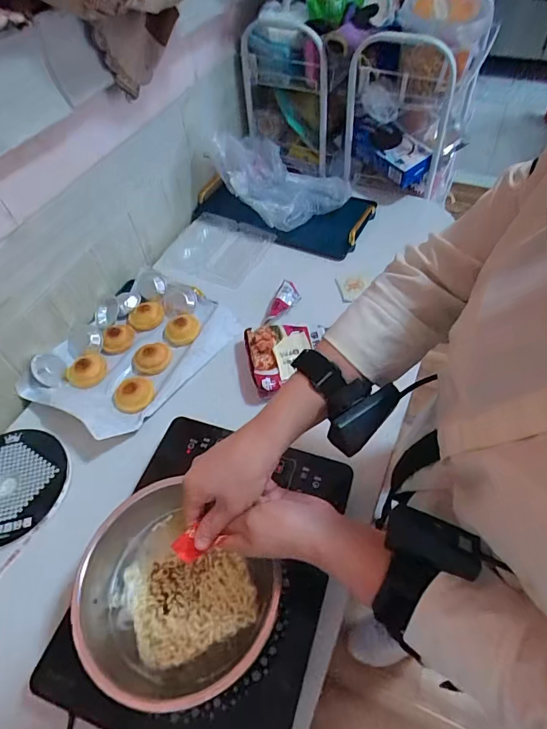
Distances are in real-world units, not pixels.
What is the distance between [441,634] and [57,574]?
0.51m

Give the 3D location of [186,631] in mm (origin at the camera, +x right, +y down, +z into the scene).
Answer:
(-91, 280, 478)

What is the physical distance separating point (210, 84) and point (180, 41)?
8.66 inches

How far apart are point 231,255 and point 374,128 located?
0.46 m

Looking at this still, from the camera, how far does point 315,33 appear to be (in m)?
0.93

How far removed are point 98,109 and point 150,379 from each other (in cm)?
44.5

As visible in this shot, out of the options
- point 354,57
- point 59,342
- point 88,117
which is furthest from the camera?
point 354,57

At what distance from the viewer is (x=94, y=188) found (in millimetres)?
778

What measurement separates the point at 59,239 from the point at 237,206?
386 mm

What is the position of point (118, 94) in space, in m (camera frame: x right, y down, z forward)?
(-0.255, -0.446, 0.711)

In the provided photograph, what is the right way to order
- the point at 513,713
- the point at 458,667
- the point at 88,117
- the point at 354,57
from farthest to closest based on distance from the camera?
1. the point at 354,57
2. the point at 88,117
3. the point at 458,667
4. the point at 513,713

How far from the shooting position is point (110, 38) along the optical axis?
0.64 meters

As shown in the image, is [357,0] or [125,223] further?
[357,0]

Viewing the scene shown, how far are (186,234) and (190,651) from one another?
825 millimetres

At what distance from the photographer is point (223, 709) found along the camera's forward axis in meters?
0.47

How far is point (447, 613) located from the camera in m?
0.32

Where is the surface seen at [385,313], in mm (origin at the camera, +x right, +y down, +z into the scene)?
(99, -45, 385)

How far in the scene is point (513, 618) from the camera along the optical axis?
0.32 meters

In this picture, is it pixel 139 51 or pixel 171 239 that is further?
pixel 171 239

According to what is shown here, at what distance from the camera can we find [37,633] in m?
0.58

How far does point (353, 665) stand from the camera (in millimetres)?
1065

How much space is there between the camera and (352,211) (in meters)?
1.00

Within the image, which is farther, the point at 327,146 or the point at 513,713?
the point at 327,146
